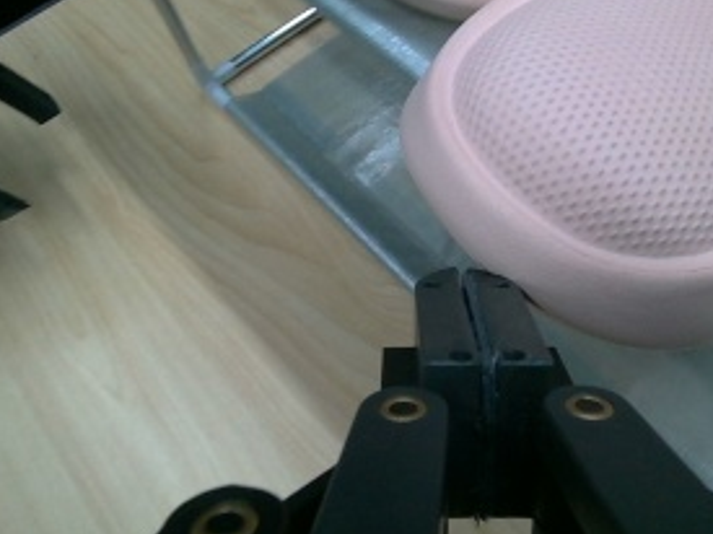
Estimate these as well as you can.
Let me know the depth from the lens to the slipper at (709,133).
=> From the viewpoint of this photo, the slipper at (709,133) is 100 mm away.
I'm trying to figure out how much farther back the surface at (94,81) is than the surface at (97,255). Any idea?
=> How much farther the surface at (94,81) is than the surface at (97,255) from the camera: 66 mm.
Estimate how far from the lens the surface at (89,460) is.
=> The surface at (89,460) has a depth from the camera of 320 mm.
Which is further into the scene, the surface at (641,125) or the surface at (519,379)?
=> Between the surface at (641,125) and the surface at (519,379), the object deeper in the scene is the surface at (641,125).
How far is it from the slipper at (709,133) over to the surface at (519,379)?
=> From the slipper at (709,133) to the surface at (519,379) it is 65 mm.
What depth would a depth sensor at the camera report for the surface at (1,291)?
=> In camera coordinates, the surface at (1,291) has a depth of 376 mm.
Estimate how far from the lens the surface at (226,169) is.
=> In this image, the depth of the surface at (226,169) is roughly 387 mm.
